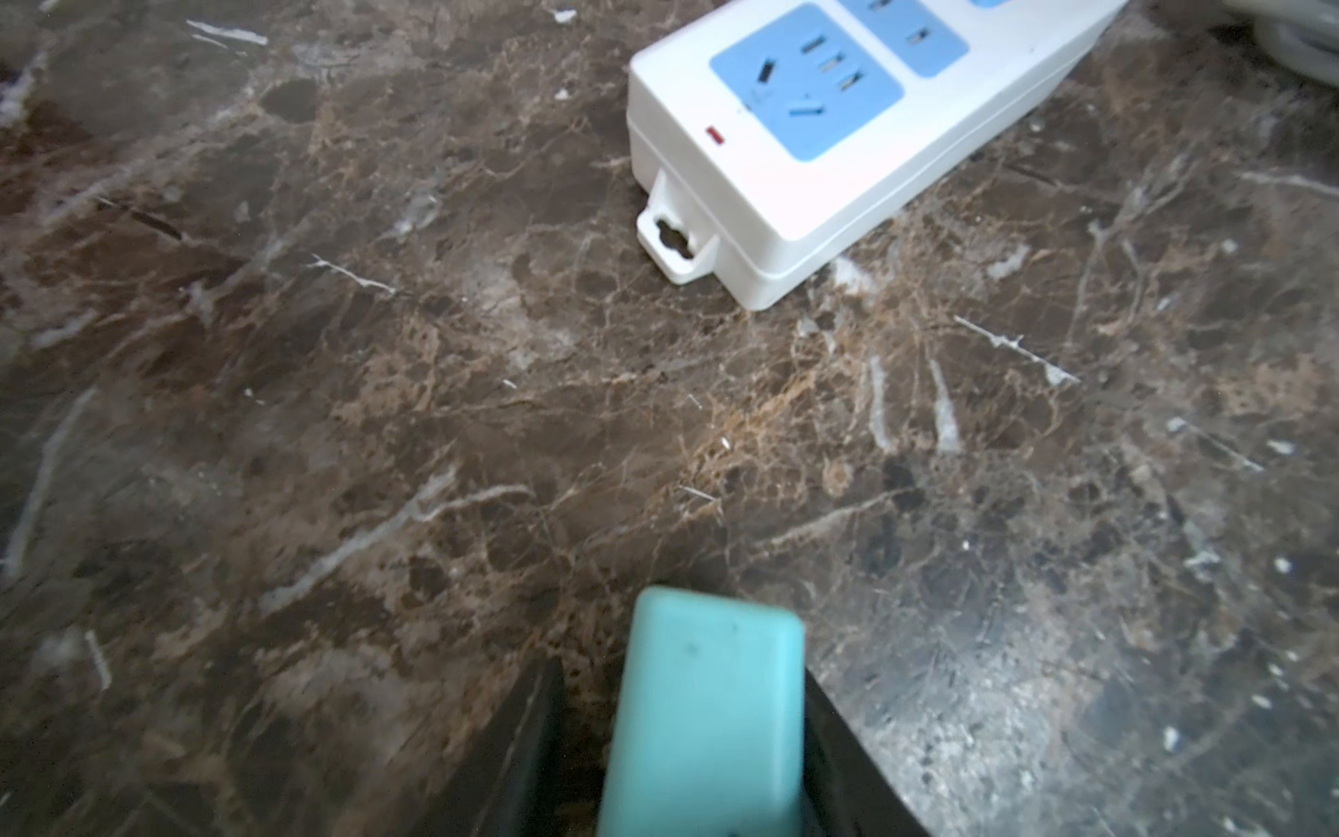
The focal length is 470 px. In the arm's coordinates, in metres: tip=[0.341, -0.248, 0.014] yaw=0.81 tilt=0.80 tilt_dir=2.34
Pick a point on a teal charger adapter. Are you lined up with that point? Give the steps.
Teal charger adapter: at (706, 716)
Spot straight below the gripper: (664, 682)
Offset right in the image ≈ 0.005 m
Offset up in the image ≈ 0.001 m
Image right, in the arm's axes = (cos(yaw), sin(yaw)) = (cos(0.81), sin(0.81)) = (0.689, 0.724)
Image up, in the arm's axes = (-sin(yaw), cos(yaw)) = (-0.724, 0.689)
Move = offset right × image right + offset up × image up = 0.005 × (0.689, 0.724) + 0.001 × (-0.724, 0.689) = (0.003, 0.004) m
New position = tip + move = (0.341, -0.248) + (0.003, 0.004) = (0.344, -0.244) m
Length of the move = √(0.003² + 0.004²) = 0.005 m
Lined up (within 0.02 m)? 0.005 < 0.02, so yes
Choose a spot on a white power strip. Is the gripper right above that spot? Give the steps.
White power strip: at (833, 130)
Spot straight below the gripper: (664, 682)
Offset right in the image ≈ 0.036 m
Offset up in the image ≈ 0.107 m
Image right, in the arm's axes = (cos(yaw), sin(yaw)) = (cos(0.81), sin(0.81)) = (0.689, 0.724)
Image up, in the arm's axes = (-sin(yaw), cos(yaw)) = (-0.724, 0.689)
Move = offset right × image right + offset up × image up = 0.036 × (0.689, 0.724) + 0.107 × (-0.724, 0.689) = (-0.053, 0.100) m
New position = tip + move = (0.341, -0.248) + (-0.053, 0.100) = (0.288, -0.148) m
Length of the move = √((-0.053)² + 0.100²) = 0.113 m
Lined up (within 0.02 m)? 0.113 ≥ 0.02, so no
